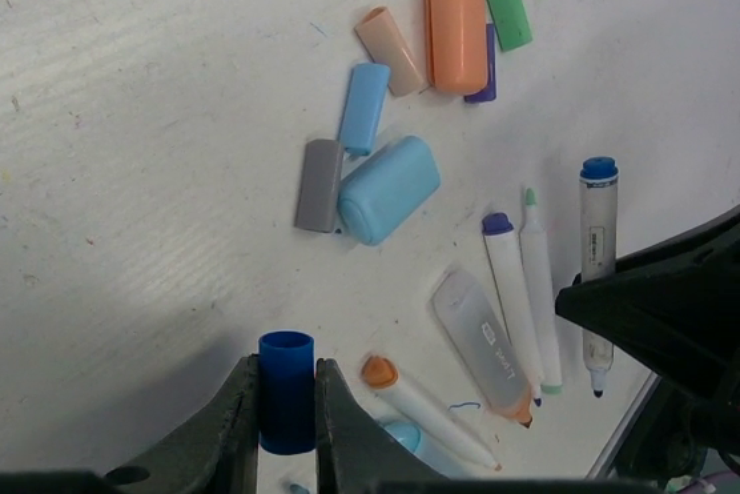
Q1. What forward advance puts the fingertips level with the orange cap located at (381, 373), in centimeters? Digits only.
A1. 2.4

Q2. What forward advance puts the fingertips level with the dark blue cap located at (596, 167), in centimeters? Digits only.
A2. 10.9

Q3. how far left-right is the orange cap located at (381, 373) relative to the hand
[centimeters] Digits only. Count right as positive.
A3. 3.1

